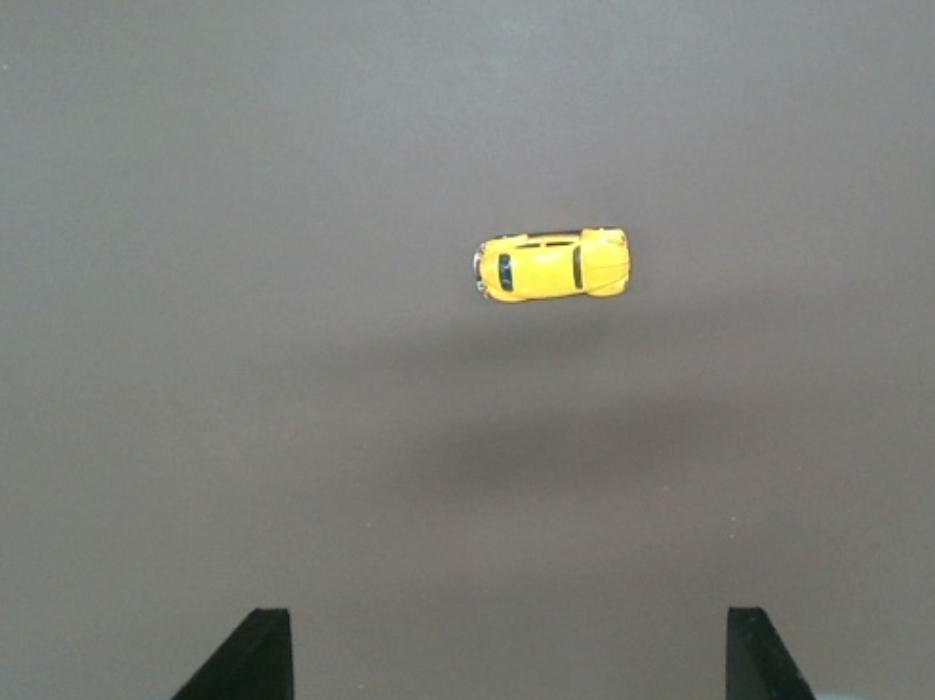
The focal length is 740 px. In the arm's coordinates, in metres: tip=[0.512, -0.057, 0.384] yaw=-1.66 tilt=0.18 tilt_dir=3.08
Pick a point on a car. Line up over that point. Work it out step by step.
Car: at (553, 265)
Spot straight below the gripper: (539, 291)
Error right in the image: about 0.010 m
Error up in the image: about 0.019 m
Image right, in the arm's axes = (cos(yaw), sin(yaw)) = (cos(-1.66), sin(-1.66)) = (-0.089, -0.996)
Image up, in the arm's axes = (-sin(yaw), cos(yaw)) = (0.996, -0.089)
Move = error right * image right + error up * image up = 0.010 * (-0.089, -0.996) + 0.019 * (0.996, -0.089) = (0.018, -0.012) m
Goal = tip + move = (0.512, -0.057) + (0.018, -0.012) = (0.530, -0.069) m
Distance to move = sqrt(0.018^2 + (-0.012)^2) = 0.022 m
Lined up to begin with (within 0.02 m)? 0.022 >= 0.02, so no
